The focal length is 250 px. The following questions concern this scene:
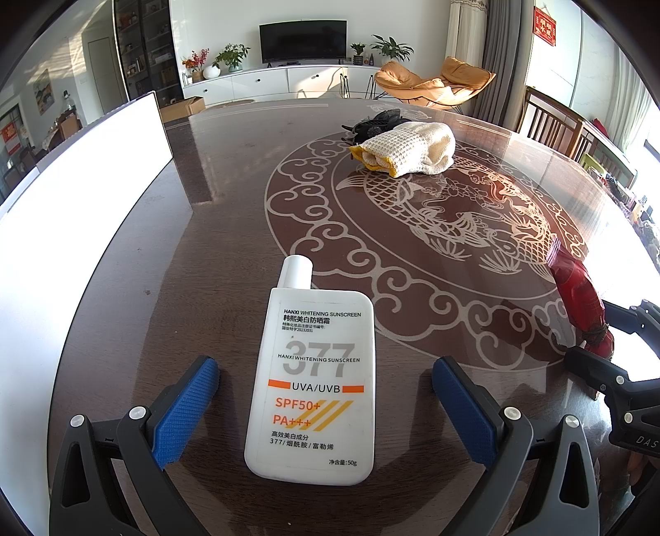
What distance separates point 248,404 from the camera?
10.8cm

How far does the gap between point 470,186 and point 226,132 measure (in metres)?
0.339

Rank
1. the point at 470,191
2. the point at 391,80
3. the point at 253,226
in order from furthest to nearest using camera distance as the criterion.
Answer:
the point at 391,80, the point at 470,191, the point at 253,226

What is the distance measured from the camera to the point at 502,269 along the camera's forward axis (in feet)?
0.507

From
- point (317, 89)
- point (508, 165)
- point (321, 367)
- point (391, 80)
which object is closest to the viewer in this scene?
point (321, 367)

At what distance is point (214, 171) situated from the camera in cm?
23.5

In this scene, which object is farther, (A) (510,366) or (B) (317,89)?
(B) (317,89)

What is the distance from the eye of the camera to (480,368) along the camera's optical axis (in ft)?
0.375

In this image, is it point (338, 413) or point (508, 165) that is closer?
point (338, 413)

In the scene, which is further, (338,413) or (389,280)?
(389,280)

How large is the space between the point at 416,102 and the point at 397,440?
74.74 inches

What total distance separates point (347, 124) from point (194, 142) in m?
0.228

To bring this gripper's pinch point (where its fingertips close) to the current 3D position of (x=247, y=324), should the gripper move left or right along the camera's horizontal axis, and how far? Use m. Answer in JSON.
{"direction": "left", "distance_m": 0.041}

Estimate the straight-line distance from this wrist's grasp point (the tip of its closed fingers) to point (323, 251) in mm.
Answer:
65

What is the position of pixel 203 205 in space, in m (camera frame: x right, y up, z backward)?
(-0.105, 0.070, -0.199)

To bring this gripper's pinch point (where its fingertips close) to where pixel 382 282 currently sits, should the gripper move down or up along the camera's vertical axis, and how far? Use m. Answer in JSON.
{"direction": "up", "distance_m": 0.036}

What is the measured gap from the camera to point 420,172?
0.223 m

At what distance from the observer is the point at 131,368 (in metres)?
0.113

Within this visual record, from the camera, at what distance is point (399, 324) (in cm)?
13.2

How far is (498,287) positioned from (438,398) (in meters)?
0.093

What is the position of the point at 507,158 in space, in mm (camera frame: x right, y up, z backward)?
(292, 199, -285)

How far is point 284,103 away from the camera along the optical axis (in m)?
0.399

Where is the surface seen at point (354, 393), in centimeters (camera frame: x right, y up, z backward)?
(1.1, -3.8, -8.2)

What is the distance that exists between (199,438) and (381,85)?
2050 mm

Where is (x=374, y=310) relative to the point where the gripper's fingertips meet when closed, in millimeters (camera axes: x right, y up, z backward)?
(28, 20, -7)

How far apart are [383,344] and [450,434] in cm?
6.0

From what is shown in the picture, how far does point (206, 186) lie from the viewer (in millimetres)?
218
